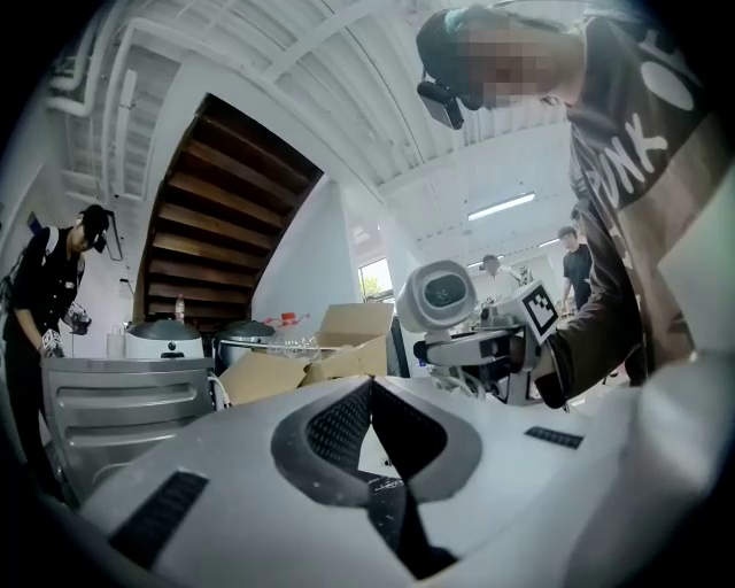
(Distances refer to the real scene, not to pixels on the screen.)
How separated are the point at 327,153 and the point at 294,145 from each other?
0.29m

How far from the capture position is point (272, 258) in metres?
1.99

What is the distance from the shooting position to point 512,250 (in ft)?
14.90

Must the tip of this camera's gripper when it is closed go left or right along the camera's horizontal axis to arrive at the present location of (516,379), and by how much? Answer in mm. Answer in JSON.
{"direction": "right", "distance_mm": 183}

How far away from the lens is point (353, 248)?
1510 millimetres

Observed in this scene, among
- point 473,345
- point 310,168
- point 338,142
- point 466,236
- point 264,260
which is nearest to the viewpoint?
point 473,345

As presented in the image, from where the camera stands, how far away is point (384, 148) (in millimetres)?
1502

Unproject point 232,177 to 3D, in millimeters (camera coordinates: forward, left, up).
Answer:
(1072, 1147, 978)

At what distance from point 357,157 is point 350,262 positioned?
47.14 inches

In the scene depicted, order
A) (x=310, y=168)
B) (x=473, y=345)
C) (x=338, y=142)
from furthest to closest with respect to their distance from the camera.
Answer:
(x=310, y=168) > (x=338, y=142) > (x=473, y=345)

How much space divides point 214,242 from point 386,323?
1.84m

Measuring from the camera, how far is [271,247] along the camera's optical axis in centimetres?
174.5

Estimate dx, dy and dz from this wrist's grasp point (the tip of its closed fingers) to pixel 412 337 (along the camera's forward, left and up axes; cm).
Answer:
(187.1, -51.3, -46.6)

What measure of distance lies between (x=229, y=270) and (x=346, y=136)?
1.87 m

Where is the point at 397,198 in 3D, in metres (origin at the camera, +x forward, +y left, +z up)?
(2.257, -0.412, 1.351)

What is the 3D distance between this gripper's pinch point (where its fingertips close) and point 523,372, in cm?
20.3

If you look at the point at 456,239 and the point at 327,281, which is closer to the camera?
the point at 327,281

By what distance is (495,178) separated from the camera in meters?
1.95

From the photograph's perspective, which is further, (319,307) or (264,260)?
(264,260)

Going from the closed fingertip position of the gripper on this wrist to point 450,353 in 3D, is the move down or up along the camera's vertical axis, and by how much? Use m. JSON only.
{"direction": "down", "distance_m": 0.022}

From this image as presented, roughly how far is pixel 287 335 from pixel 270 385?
0.24 m

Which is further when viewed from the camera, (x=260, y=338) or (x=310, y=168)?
(x=310, y=168)

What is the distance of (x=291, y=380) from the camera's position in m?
0.50

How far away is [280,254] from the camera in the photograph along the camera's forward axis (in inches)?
74.93

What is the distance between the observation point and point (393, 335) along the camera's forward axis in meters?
2.00

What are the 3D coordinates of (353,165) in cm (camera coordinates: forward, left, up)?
(147.0, 15.3, 124.9)

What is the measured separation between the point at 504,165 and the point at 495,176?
21.6 centimetres
